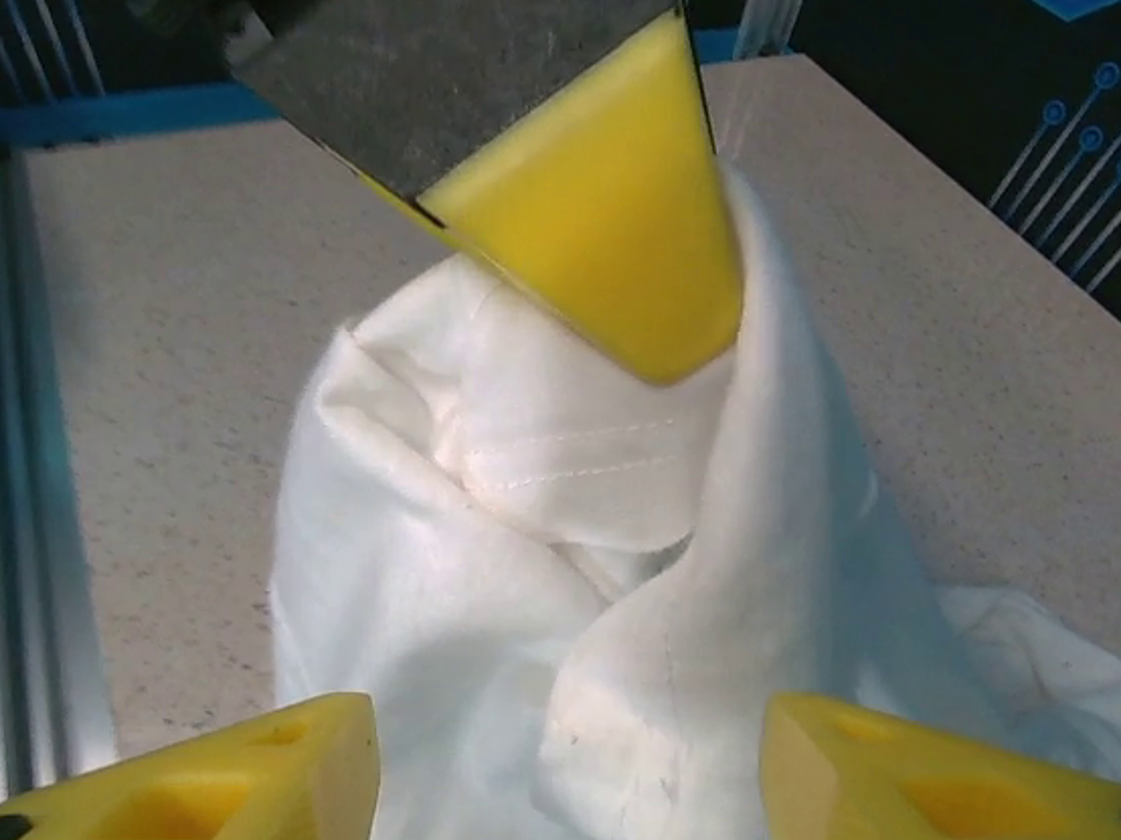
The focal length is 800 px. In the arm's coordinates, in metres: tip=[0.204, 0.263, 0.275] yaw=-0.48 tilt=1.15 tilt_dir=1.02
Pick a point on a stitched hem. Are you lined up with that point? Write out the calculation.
Stitched hem: pixel (575, 474)
Where the gripper would land if lowered vertically: (544, 789)
Error right in the picture ≈ 0.001 m
Error up in the picture ≈ 0.037 m
Picture right, in the arm's axes = (cos(yaw), sin(yaw)) = (cos(-0.48), sin(-0.48)) = (0.887, -0.462)
Picture up, in the arm's axes = (-sin(yaw), cos(yaw)) = (0.462, 0.887)
Move = error right · picture right + error up · picture up = 0.001 · (0.887, -0.462) + 0.037 · (0.462, 0.887) = (0.018, 0.032) m
New position = tip + move = (0.204, 0.263) + (0.018, 0.032) = (0.222, 0.295) m
Length of the move = √(0.018² + 0.032²) = 0.037 m
Lined up (within 0.02 m)? 0.037 ≥ 0.02, so no
